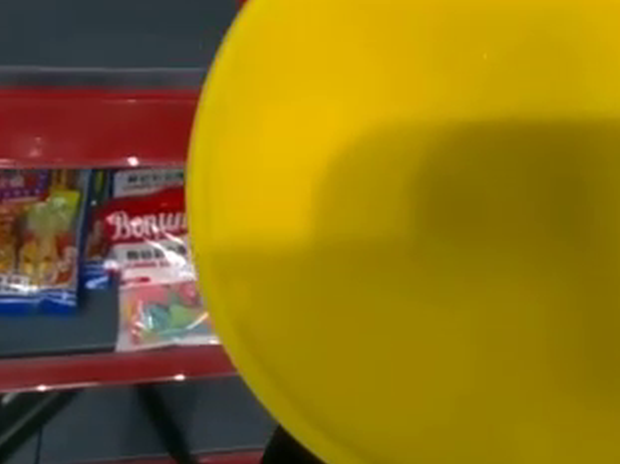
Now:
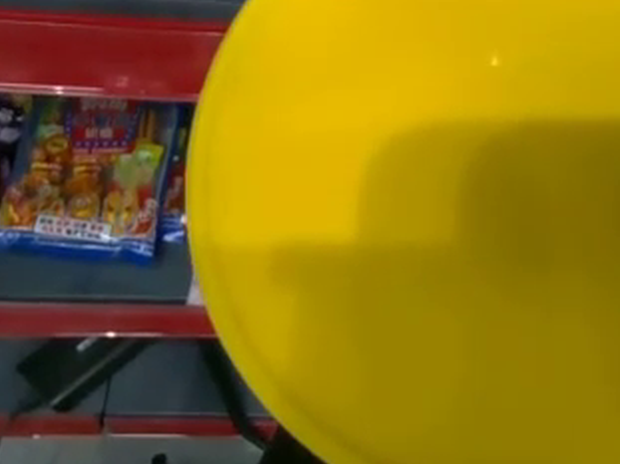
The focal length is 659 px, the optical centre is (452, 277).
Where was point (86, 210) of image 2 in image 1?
[1, 263]
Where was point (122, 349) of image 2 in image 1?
[49, 401]
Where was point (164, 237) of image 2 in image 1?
[86, 285]
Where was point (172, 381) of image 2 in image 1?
[107, 426]
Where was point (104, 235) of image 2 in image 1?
[22, 288]
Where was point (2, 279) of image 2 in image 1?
out of view
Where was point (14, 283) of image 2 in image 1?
out of view
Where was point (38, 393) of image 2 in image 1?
out of view
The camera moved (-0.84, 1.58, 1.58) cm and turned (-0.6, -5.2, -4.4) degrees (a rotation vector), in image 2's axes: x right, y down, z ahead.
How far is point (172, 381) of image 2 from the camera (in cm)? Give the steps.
Match in image 1: (107, 426)
Lens distortion: small
Corrected for the turn = (107, 426) rotated by (0.6, 5.2, 4.4) degrees = (171, 389)
Parallax in y = 389 - 381 = 8 px, too small to triangulate
Depth ≈ 106.7 cm
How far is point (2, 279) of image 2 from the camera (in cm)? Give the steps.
Match in image 1: out of view, so can't triangulate
Depth ≈ 68.3 cm
